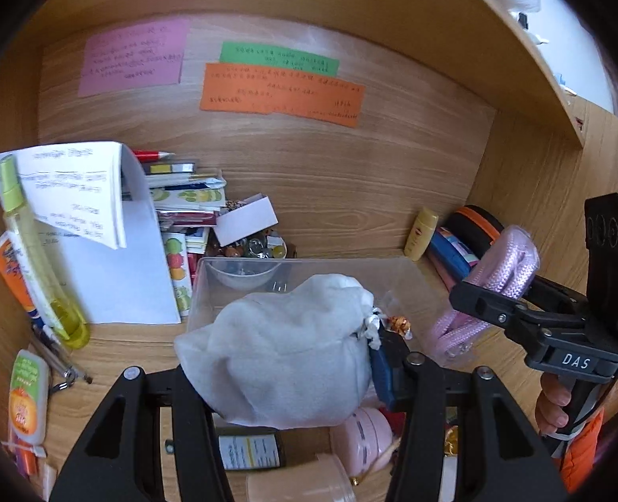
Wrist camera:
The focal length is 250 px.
Q: How far are the white pouch at (285, 351) and the spot at pixel (181, 266) from each other in metres? Roughly is fine.
A: It comes to 0.20 meters.
Q: Compute the depth of the white pouch at (285, 351) in camera coordinates. Give it in metres. Roughly is fine.
A: 0.07 meters.
Q: What's the length of the vector from the spot at pixel (350, 152) to the spot at pixel (508, 306) in metres? Roughly is fine.
A: They're about 0.29 meters apart.
Q: How far away does the spot at pixel (362, 433) sit from the point where this was shot in metres? Roughly is fine.
A: Maybe 0.13 meters.
Q: Estimate the camera's range to the spot at pixel (350, 152). Give it in metres. Roughly is fine.
A: Approximately 0.33 meters.
Q: So how far away from us is the spot at pixel (271, 379) in this picture in metres? Roughly is fine.
A: It's roughly 0.06 meters from the lens.
Q: Compare the depth of the spot at pixel (508, 306) and the spot at pixel (304, 157). Which is farther?
A: That would be the spot at pixel (304, 157).
